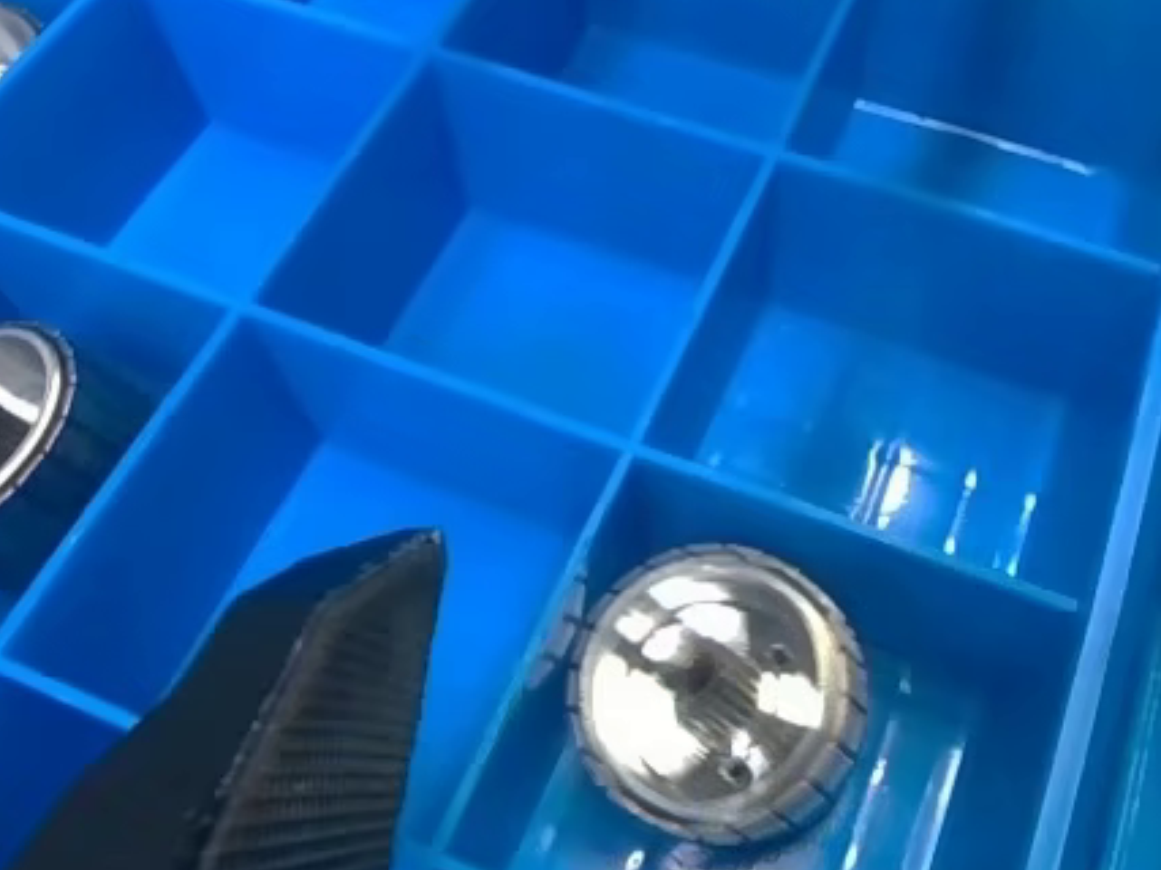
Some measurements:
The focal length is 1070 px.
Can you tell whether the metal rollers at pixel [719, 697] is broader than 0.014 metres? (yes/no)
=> yes
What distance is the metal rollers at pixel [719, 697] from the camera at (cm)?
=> 12.5 centimetres
